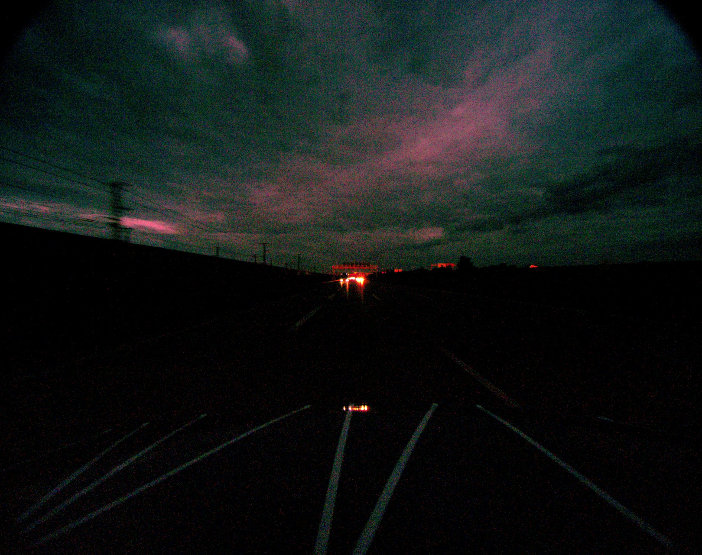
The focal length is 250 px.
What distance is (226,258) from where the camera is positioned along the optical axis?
41.7m

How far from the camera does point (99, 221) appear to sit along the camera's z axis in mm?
31453

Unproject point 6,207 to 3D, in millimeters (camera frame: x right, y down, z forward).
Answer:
(-31817, -6682, 22656)

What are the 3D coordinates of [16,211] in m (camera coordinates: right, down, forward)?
(-35.20, -7.21, 25.82)

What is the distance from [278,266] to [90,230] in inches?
1596

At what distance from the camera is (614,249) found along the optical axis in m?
34.1

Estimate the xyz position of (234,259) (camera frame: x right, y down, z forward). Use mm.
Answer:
(-21213, -3713, 44388)

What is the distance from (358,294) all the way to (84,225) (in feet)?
120

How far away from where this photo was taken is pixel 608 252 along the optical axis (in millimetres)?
34631

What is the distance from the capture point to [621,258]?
111 ft

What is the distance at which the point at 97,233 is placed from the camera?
31.6 meters

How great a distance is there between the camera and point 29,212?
26.9 metres

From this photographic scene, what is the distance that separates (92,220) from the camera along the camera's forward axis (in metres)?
29.0

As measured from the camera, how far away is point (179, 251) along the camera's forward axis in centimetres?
3031
